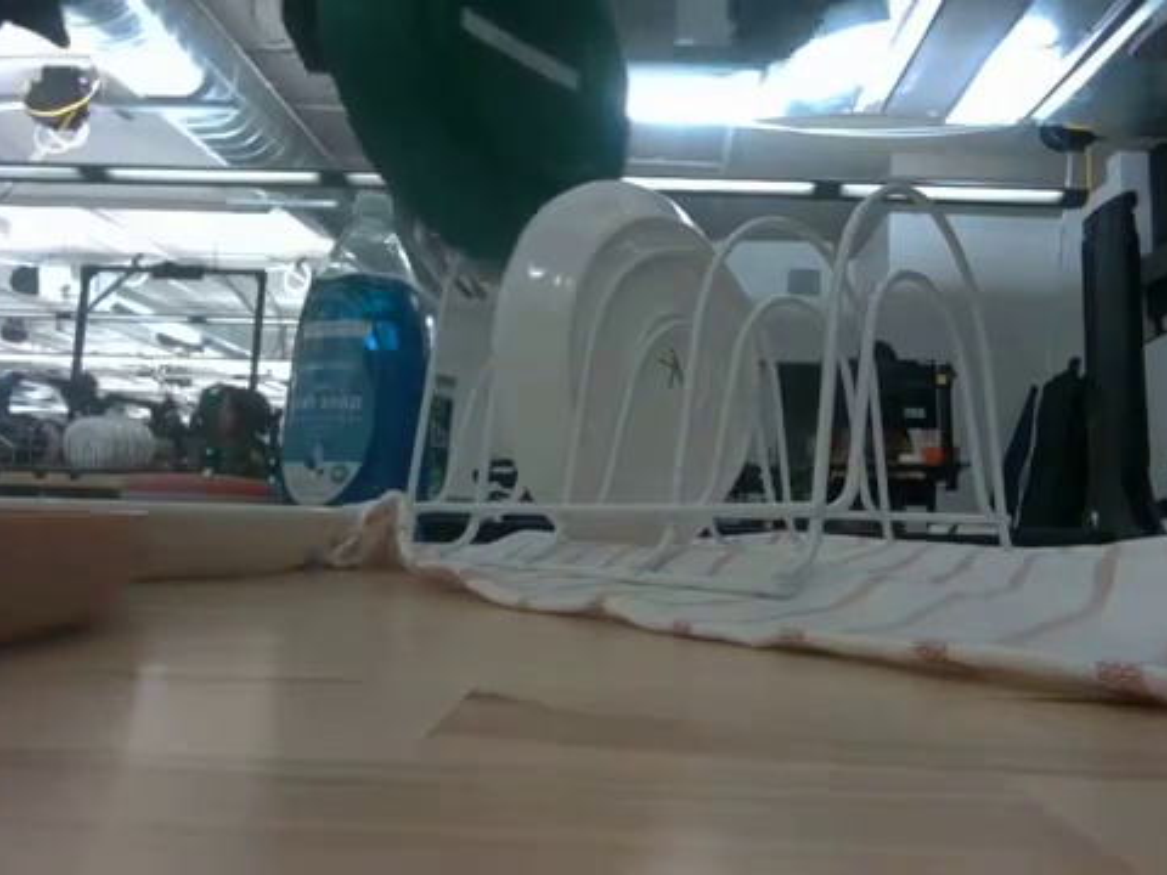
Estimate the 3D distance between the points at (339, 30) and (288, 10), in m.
0.04
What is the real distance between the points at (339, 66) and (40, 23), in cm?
14.6
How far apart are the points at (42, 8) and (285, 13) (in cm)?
11.6
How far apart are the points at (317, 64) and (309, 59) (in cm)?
0.5
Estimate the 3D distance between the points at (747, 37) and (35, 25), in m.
0.38
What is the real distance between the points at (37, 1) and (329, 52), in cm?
14.0
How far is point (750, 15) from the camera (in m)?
0.46
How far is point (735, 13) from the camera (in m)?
0.54
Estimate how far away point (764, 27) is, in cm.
46.1
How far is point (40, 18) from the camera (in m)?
0.40
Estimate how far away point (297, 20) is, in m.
0.45
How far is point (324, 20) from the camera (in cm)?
45.6
